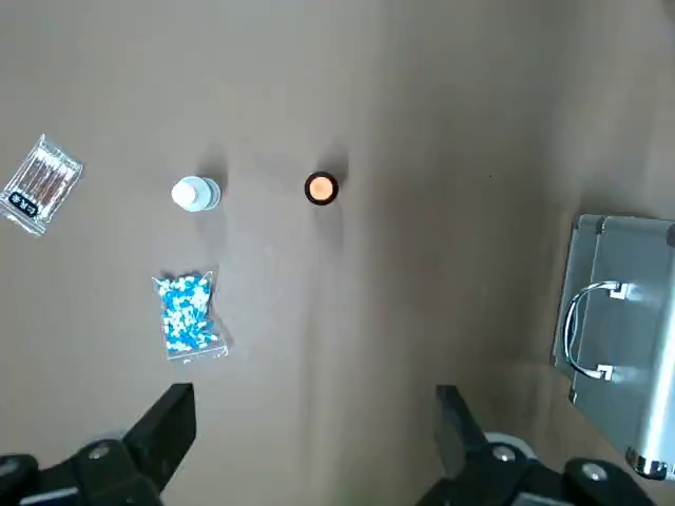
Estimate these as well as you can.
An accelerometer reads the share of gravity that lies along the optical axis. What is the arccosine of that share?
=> 9°
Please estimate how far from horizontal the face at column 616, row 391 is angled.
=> 83°
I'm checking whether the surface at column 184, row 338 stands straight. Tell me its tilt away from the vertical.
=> 85°
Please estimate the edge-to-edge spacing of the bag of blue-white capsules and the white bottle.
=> 9 cm
